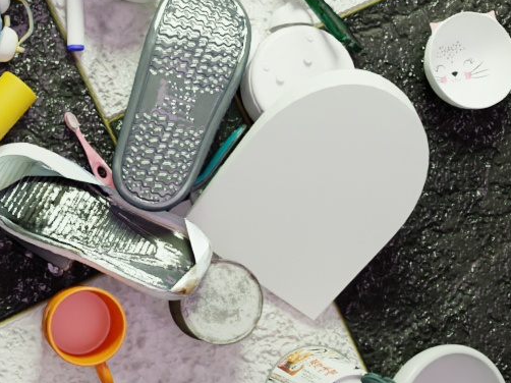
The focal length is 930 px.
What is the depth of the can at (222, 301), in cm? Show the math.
Edge pixels: (187, 335), (252, 273)
Physical size: about 9.7 cm
Size in pixels = sqrt((252 - 187)^2 + (335 - 273)^2) = 90 px
Distance from the camera = focal length * physical size / size in pixels = 930 * 9.7 / 90 = 100.2 cm
